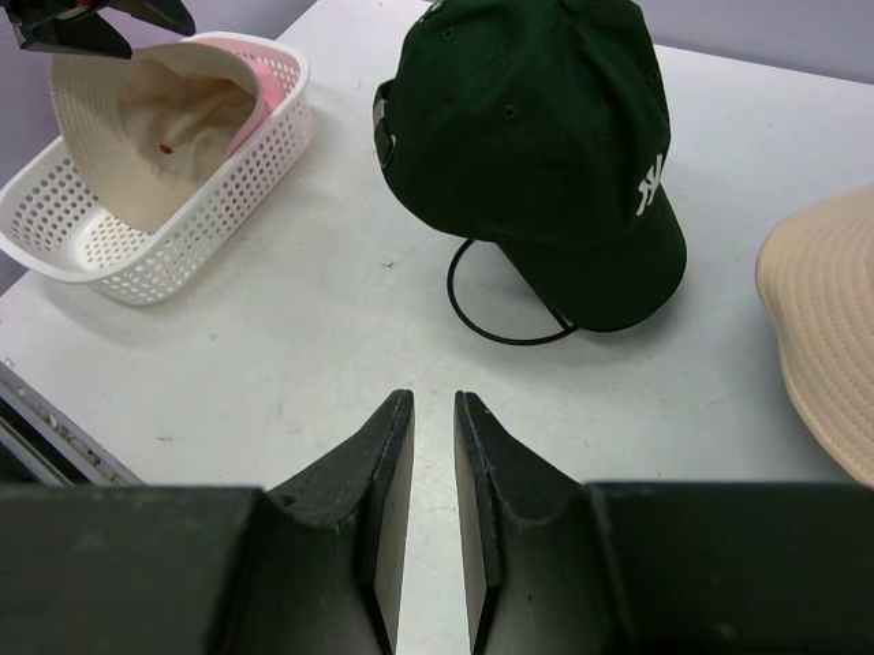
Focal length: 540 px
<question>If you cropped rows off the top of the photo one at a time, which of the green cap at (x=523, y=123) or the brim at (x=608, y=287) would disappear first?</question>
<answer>The green cap</answer>
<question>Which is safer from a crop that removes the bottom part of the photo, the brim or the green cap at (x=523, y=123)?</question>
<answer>The green cap</answer>
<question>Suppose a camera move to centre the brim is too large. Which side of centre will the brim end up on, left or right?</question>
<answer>Left</answer>
